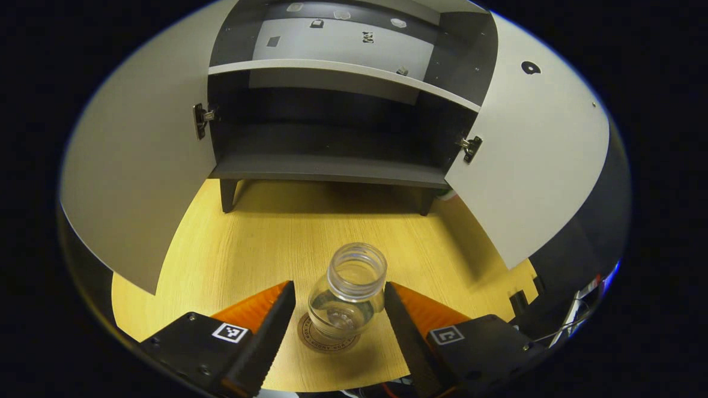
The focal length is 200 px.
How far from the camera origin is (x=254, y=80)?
1.160ft

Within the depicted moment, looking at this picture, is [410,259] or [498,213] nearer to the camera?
[498,213]

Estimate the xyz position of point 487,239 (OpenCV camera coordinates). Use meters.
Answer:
(0.375, 0.123, 0.431)

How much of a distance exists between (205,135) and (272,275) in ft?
0.87

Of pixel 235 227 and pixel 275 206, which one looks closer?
pixel 235 227

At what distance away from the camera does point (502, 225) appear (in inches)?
9.12

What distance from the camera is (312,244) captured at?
33.0 cm

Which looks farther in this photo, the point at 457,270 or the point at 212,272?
the point at 457,270

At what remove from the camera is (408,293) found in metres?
0.12

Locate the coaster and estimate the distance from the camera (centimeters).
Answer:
(326, 341), 17.7 centimeters

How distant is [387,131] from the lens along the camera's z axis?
516 millimetres

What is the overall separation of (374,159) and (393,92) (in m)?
0.28

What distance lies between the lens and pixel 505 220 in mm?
229

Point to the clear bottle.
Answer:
(347, 299)

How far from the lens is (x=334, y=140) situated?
39.3 centimetres

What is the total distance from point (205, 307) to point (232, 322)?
0.23 metres

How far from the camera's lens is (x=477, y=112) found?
26.2cm

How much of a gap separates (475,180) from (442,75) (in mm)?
339

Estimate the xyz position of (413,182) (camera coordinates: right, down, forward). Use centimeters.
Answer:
(10.9, -3.4, 33.8)
